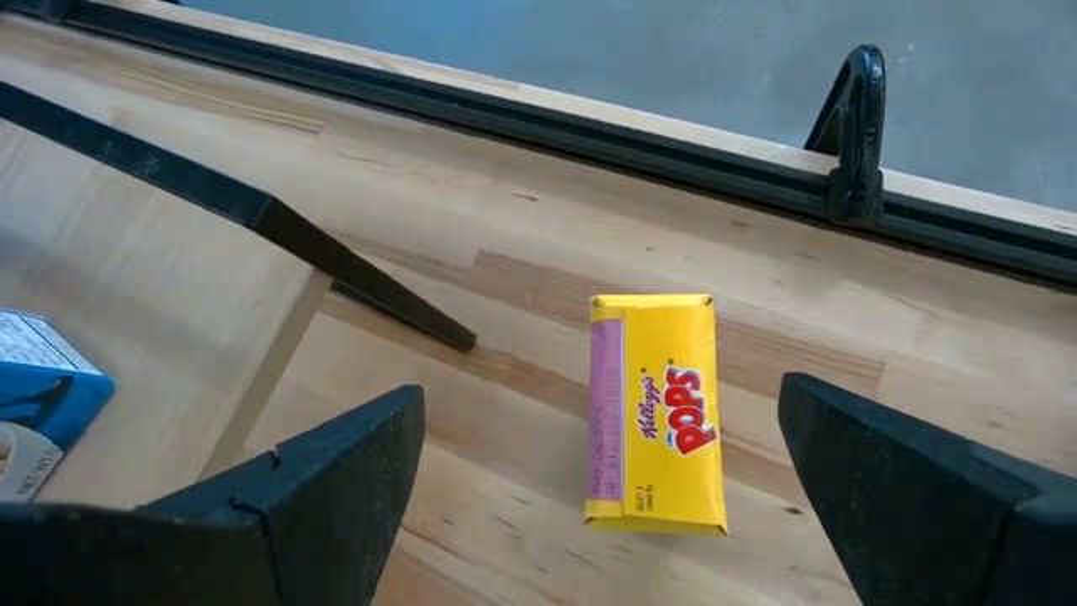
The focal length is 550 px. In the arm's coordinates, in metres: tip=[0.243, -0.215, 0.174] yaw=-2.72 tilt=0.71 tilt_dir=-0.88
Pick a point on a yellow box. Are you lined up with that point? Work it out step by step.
Yellow box: pixel (655, 413)
Where the gripper would land if lowered straight down: (627, 426)
Offset right in the picture ≈ 0.008 m
Offset up in the picture ≈ 0.004 m
Picture right, in the arm's axes = (cos(yaw), sin(yaw)) = (cos(-2.72), sin(-2.72)) = (-0.912, -0.409)
Picture up, in the arm's axes = (-sin(yaw), cos(yaw)) = (0.409, -0.912)
Move = offset right · picture right + offset up · picture up = 0.008 · (-0.912, -0.409) + 0.004 · (0.409, -0.912) = (-0.006, -0.007) m
Target = tip + move = (0.243, -0.215) + (-0.006, -0.007) = (0.237, -0.222) m
Length of the move = √((-0.006)² + (-0.007)²) = 0.009 m
Lined up (within 0.02 m)? 0.009 < 0.02, so yes
